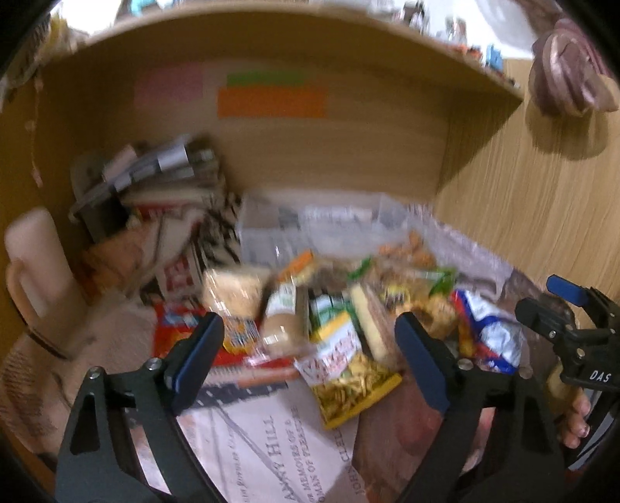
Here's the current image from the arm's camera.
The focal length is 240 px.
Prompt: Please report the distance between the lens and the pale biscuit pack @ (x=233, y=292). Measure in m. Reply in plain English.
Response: Measured from the camera, the pale biscuit pack @ (x=233, y=292) is 0.198 m away.

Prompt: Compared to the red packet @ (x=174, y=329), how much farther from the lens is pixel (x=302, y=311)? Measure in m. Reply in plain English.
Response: Relative to the camera, pixel (x=302, y=311) is deeper than the red packet @ (x=174, y=329) by 0.039 m.

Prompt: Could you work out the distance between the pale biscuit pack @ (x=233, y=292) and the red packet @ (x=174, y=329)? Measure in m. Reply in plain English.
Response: The direct distance between the pale biscuit pack @ (x=233, y=292) and the red packet @ (x=174, y=329) works out to 0.061 m.

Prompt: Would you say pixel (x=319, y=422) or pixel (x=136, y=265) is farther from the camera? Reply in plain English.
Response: Out of pixel (x=319, y=422) and pixel (x=136, y=265), the one further from the camera is pixel (x=136, y=265).

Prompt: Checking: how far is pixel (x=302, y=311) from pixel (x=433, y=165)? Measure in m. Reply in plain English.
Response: The Euclidean distance from pixel (x=302, y=311) to pixel (x=433, y=165) measures 0.500 m.

